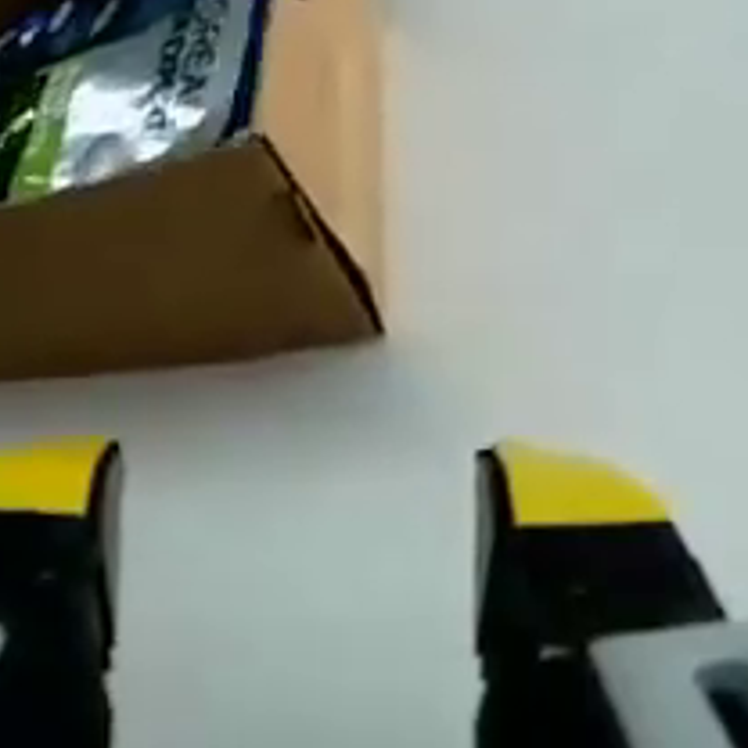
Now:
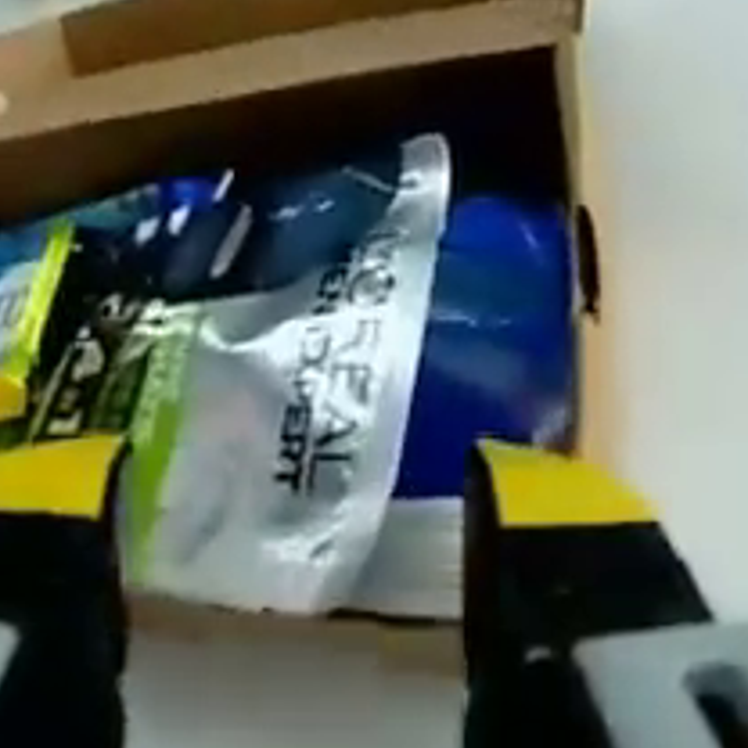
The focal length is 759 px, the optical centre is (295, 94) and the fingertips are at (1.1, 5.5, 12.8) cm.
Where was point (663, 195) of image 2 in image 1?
[427, 36]
